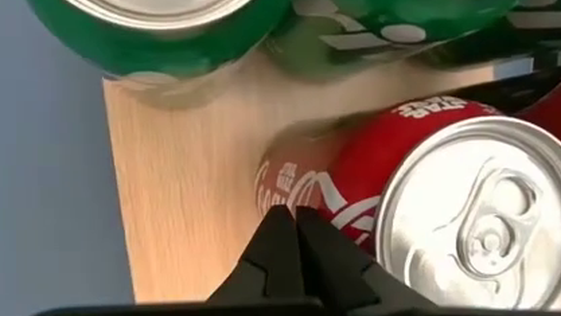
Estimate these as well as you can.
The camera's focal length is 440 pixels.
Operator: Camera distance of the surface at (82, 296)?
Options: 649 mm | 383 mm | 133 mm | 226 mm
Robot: 226 mm
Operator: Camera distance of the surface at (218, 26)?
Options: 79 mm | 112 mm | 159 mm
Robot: 79 mm
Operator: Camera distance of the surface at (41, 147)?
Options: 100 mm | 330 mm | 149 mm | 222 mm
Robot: 222 mm
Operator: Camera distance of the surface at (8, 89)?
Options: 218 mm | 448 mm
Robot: 218 mm
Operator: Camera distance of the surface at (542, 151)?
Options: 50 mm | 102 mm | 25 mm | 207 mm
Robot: 102 mm
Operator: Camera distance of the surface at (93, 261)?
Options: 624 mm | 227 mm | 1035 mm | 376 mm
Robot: 227 mm
